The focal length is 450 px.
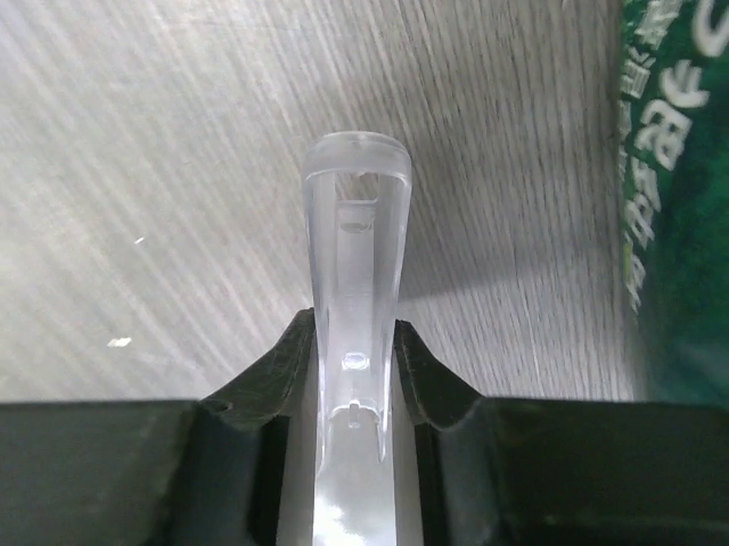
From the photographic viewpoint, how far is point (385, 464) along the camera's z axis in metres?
0.200

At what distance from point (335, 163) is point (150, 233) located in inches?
2.81

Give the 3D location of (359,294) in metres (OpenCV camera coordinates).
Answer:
(-0.002, 0.007, 0.149)

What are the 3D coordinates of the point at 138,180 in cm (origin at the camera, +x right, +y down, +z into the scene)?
(-7.2, -2.9, 14.0)

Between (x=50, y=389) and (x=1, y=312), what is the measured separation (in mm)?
46

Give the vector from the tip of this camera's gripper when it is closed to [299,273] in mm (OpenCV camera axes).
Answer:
(-21, -18, 9)

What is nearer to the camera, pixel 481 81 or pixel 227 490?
pixel 227 490

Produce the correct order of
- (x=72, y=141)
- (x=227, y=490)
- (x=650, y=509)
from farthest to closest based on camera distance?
(x=72, y=141), (x=227, y=490), (x=650, y=509)

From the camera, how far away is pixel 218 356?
185 mm

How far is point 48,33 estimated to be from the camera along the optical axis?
116mm

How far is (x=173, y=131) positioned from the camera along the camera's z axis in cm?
13.0

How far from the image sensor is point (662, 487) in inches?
1.18

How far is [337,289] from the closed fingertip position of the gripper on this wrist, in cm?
1.4

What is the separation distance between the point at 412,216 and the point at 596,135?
0.058m

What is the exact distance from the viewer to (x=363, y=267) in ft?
0.474

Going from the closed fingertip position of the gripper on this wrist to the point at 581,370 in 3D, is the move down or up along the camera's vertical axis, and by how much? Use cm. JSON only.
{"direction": "down", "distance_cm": 2.2}

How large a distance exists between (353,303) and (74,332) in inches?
4.68

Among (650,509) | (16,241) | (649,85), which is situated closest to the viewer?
(650,509)

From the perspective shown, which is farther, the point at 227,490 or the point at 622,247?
the point at 622,247

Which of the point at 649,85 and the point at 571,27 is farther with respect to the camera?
the point at 571,27

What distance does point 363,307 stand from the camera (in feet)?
0.500

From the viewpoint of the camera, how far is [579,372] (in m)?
0.184

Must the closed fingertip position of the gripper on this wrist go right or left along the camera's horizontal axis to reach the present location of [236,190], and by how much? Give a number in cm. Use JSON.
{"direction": "left", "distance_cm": 3.8}

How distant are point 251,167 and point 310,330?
0.175 ft

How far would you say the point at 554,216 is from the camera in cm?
14.2

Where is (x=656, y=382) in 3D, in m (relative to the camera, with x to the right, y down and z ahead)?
(0.065, 0.025, 0.099)
